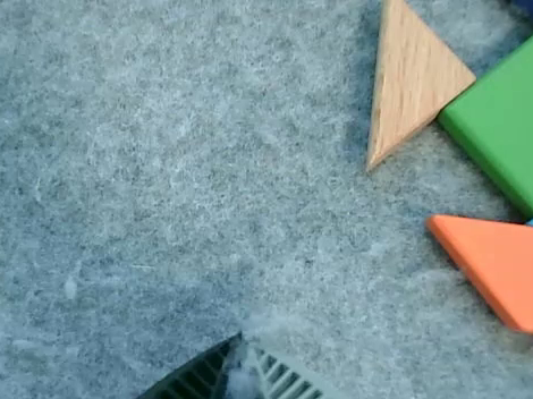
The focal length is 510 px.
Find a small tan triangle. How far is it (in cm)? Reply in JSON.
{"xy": [421, 74], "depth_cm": 12.7}
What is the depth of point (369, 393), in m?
0.129
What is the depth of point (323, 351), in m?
0.131
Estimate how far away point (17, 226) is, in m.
0.144
